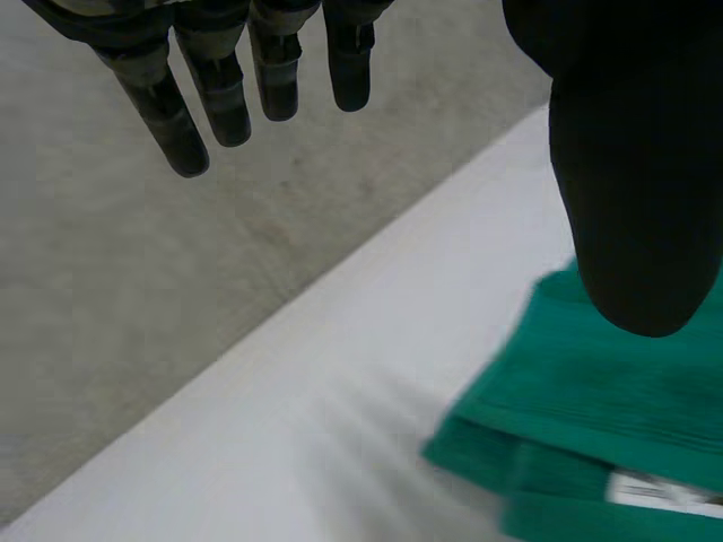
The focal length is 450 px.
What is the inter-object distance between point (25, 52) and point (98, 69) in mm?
75

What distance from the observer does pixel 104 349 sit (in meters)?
0.594

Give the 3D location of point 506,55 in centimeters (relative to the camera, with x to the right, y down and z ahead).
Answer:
(27.7, -42.2, 84.8)

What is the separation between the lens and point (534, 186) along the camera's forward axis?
1.746 feet

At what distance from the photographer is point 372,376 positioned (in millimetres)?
376

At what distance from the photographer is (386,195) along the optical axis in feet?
2.503

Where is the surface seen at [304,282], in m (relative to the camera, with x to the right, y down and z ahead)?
(-0.093, 0.013, 0.710)

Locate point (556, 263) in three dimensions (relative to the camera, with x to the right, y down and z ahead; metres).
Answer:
(0.161, -0.009, 0.367)

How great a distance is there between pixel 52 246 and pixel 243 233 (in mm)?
241

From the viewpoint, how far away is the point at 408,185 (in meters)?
0.780

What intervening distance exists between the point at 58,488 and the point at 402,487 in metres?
0.551

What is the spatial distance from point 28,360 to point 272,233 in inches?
14.05

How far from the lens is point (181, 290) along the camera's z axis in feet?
2.070

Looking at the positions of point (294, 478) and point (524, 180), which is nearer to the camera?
point (294, 478)

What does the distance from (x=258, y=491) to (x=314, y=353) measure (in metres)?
0.167

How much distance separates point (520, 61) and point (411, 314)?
0.683m

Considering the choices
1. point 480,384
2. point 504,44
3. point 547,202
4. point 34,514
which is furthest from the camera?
point 504,44

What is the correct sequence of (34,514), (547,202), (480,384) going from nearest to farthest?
(480,384) → (547,202) → (34,514)

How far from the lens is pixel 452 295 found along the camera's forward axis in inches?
16.44

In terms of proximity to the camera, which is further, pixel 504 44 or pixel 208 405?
pixel 504 44

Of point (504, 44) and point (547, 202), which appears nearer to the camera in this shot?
point (547, 202)

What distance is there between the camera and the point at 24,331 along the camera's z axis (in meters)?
0.553

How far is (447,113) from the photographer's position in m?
0.802
